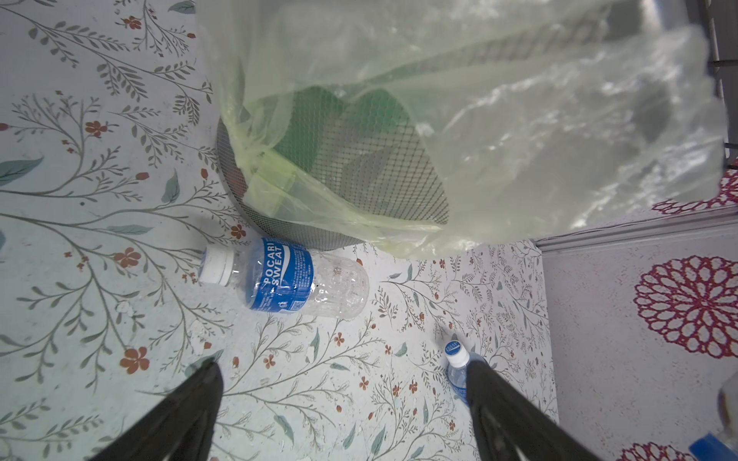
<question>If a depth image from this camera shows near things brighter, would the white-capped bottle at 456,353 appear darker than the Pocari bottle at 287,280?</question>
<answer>yes</answer>
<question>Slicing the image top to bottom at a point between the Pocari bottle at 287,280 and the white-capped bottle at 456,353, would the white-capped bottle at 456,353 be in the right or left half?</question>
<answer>right</answer>
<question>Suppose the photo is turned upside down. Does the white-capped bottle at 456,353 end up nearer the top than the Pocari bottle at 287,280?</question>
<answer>yes</answer>
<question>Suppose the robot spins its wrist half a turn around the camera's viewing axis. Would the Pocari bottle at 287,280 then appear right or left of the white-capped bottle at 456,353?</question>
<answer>right</answer>
